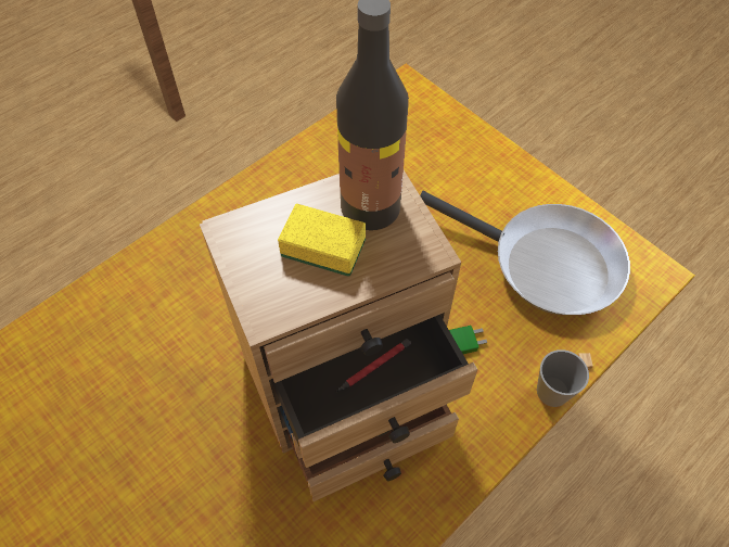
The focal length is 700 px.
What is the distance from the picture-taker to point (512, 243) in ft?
4.335

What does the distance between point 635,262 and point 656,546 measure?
1.007 meters

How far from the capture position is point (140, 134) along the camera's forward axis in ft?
8.771

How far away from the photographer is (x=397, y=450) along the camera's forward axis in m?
1.048

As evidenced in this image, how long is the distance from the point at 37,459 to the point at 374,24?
87.5 cm

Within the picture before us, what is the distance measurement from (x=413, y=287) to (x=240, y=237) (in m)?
0.221

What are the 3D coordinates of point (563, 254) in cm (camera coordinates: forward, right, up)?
(131.6, 37.6, 3.6)

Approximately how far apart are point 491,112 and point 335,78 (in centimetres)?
64.0

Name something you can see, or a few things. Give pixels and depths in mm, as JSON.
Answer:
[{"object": "sponge", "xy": [322, 239], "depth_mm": 824}, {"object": "bottle", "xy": [372, 125], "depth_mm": 716}, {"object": "pen", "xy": [375, 364], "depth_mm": 971}, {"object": "charger", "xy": [467, 339], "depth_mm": 1210}]

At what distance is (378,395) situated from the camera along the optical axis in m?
0.958

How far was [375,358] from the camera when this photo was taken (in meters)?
0.987

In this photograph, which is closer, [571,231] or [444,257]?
[444,257]

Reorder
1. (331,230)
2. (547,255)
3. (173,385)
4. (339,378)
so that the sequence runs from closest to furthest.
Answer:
(331,230)
(339,378)
(173,385)
(547,255)

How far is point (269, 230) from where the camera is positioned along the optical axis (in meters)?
0.874

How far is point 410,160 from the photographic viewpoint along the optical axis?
56.74 inches

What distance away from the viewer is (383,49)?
2.186 feet

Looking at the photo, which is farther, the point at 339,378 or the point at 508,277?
the point at 508,277

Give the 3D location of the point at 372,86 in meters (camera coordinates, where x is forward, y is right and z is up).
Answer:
(0.693, 0.008, 0.184)
